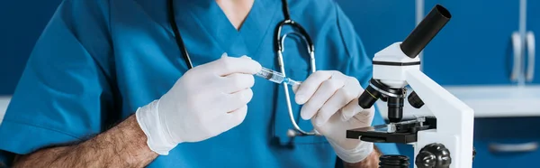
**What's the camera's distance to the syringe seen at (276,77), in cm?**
About 161.3 cm.

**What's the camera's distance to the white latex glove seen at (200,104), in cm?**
About 155.5 cm.

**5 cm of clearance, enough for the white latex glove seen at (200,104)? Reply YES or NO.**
NO

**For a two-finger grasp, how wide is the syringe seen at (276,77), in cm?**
Best guess: 1.4 cm.

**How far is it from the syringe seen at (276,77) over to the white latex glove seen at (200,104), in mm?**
About 120 mm, straight-line.

